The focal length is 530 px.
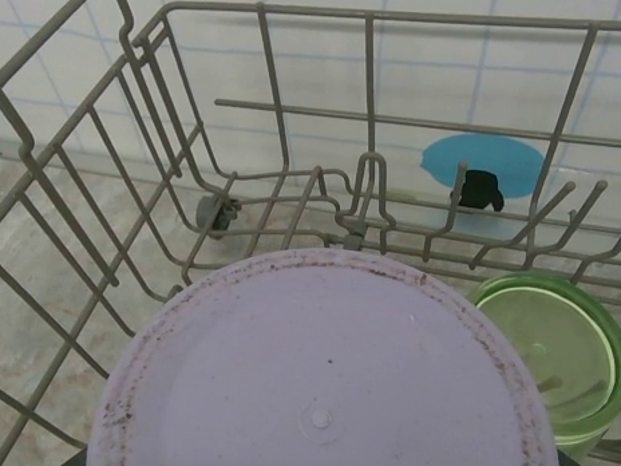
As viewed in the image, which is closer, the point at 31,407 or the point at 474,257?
the point at 31,407

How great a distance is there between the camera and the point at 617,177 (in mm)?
362

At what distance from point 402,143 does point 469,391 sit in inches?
13.65

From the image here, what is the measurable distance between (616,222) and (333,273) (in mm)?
375

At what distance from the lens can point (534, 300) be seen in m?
0.190

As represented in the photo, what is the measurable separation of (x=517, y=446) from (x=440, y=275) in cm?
31.2

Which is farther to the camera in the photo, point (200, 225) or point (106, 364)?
point (200, 225)

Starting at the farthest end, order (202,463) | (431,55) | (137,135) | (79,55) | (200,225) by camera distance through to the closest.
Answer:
1. (137,135)
2. (79,55)
3. (200,225)
4. (431,55)
5. (202,463)

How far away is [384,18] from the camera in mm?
308

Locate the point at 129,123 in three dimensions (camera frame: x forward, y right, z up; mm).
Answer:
(477, -164, 98)

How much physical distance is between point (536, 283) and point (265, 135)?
0.284 metres

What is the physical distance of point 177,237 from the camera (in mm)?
415

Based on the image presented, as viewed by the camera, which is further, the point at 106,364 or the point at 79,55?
the point at 79,55

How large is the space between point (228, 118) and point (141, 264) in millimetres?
137

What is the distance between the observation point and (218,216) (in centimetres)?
38.0

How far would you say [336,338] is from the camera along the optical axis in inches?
2.87

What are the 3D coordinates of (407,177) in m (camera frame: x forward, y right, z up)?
(0.421, 0.077, 0.044)

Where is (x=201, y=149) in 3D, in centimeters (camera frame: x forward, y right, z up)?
(46.7, -9.6, 7.3)

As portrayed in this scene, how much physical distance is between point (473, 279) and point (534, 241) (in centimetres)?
6.7

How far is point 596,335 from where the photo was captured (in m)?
0.183

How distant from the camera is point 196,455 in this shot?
0.205 ft

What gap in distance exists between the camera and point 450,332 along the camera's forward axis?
0.074 m

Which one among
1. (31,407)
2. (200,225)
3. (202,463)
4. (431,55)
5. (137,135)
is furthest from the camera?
(137,135)
